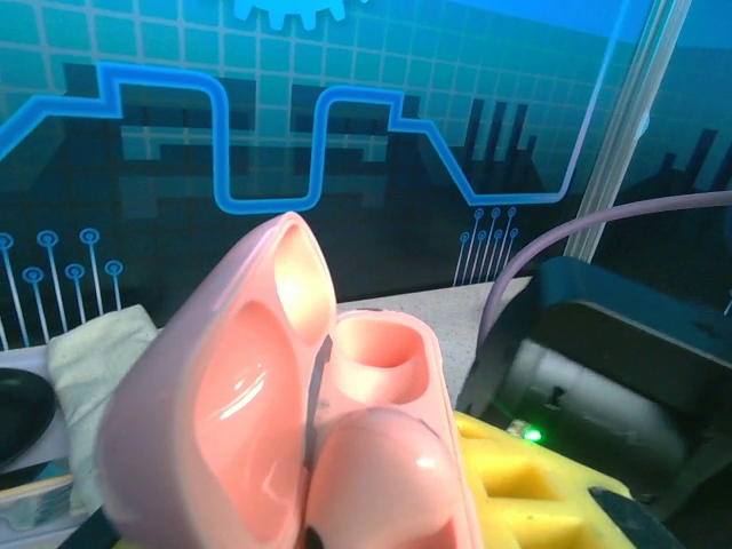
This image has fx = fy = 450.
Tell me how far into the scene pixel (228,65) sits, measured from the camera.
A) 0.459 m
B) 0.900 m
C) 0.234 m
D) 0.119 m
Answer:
A
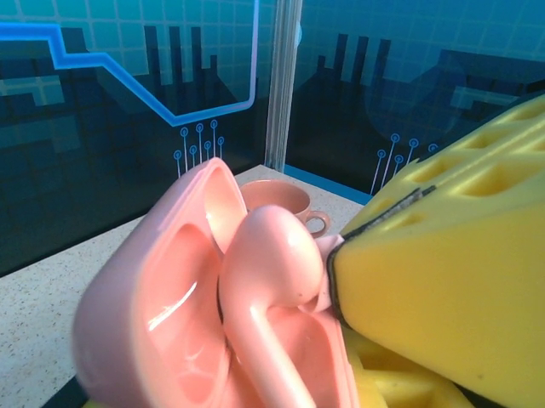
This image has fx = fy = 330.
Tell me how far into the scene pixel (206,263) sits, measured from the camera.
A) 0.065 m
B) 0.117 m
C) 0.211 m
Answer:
A
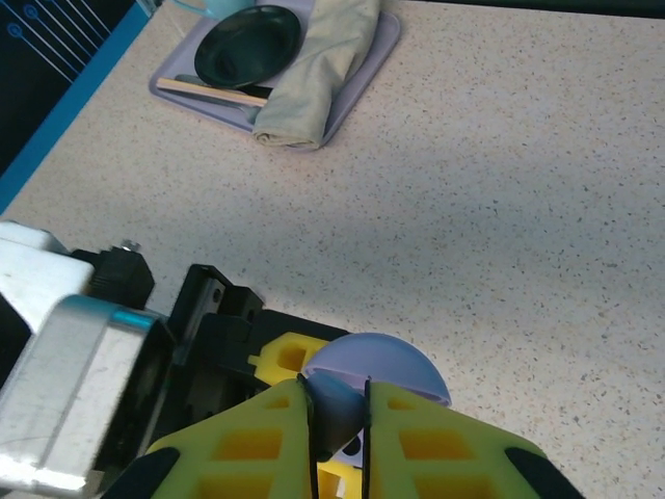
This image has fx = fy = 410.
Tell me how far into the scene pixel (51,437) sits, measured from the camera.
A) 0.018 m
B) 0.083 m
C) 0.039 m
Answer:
B
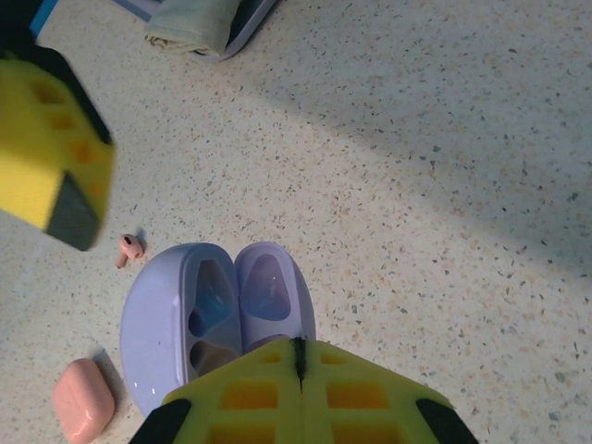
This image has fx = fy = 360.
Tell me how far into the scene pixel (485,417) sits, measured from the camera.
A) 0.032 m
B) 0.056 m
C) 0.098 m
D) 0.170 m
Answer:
D
